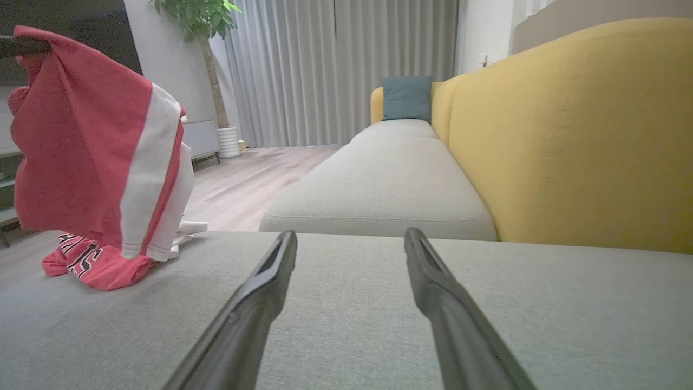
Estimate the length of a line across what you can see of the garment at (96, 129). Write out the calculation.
Real size ≈ 19.2 cm
Edges: (68, 230), (116, 63)
Size in the image = √((116 - 68)² + (230 - 63)²) = 174 px
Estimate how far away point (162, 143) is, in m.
0.303
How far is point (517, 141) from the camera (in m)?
0.516
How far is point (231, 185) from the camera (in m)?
2.220
